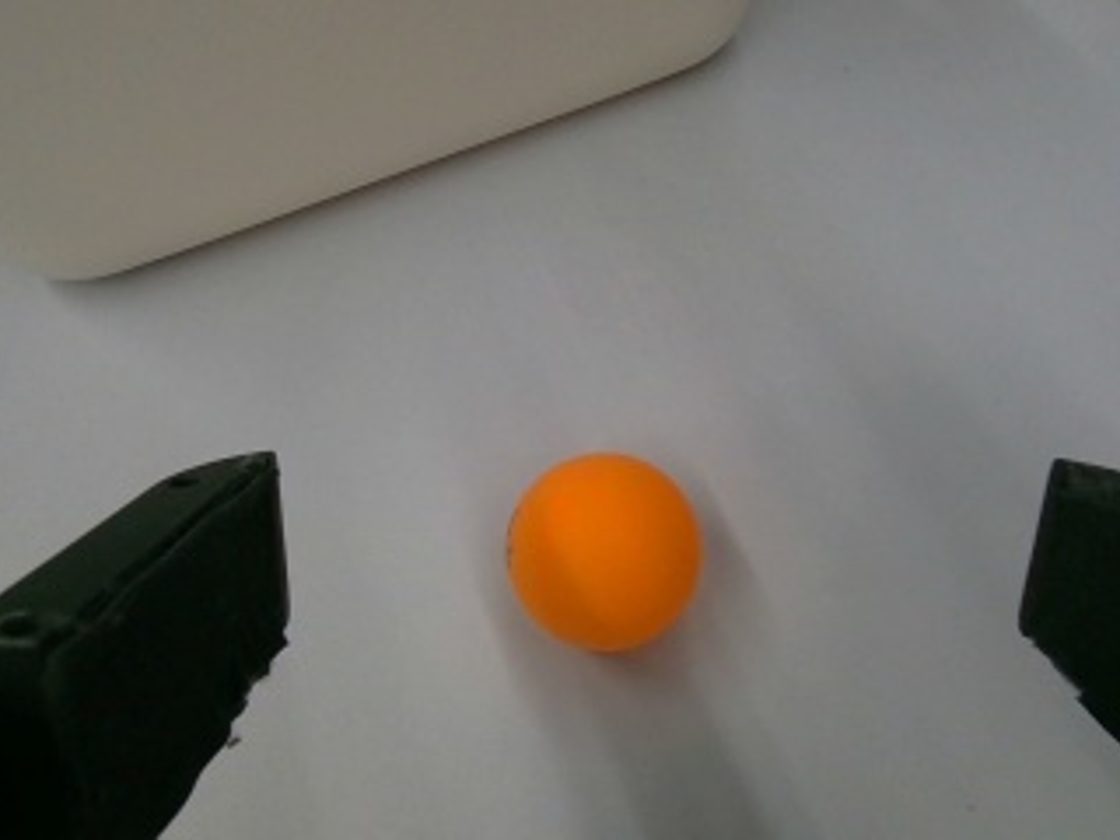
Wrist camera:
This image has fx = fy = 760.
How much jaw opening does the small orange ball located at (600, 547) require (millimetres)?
38
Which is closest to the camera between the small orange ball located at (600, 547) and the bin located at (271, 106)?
small orange ball
